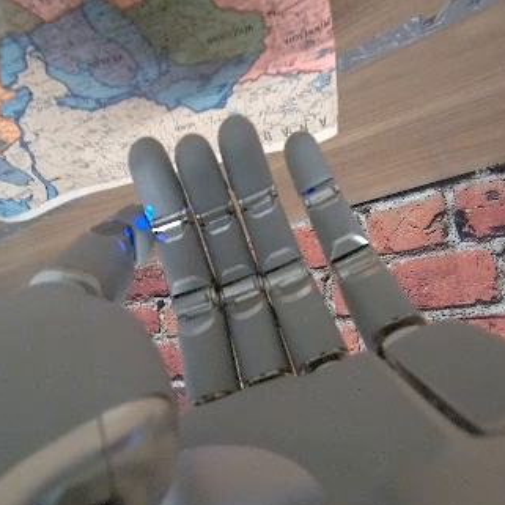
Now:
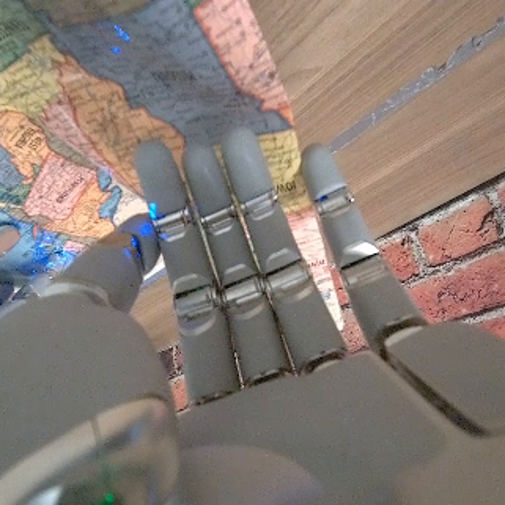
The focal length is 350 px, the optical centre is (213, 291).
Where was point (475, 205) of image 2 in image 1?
[430, 201]
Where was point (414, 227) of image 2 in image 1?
[366, 209]
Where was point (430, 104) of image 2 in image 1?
[407, 68]
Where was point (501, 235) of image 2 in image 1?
[445, 238]
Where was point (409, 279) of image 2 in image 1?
hidden
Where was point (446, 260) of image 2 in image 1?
[387, 251]
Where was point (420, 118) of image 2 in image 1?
[394, 84]
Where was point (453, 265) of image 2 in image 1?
[393, 258]
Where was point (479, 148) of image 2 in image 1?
[448, 139]
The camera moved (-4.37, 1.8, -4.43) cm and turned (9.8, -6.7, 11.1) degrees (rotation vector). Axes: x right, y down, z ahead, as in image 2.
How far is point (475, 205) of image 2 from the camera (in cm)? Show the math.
Same point in image 1: (430, 201)
Lens distortion: small, but non-square pixels can throw off triangulation
Estimated depth ≈ 45.3 cm
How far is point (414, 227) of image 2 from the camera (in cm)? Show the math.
Same point in image 1: (366, 209)
Lens distortion: small, but non-square pixels can throw off triangulation
Estimated depth ≈ 49.6 cm
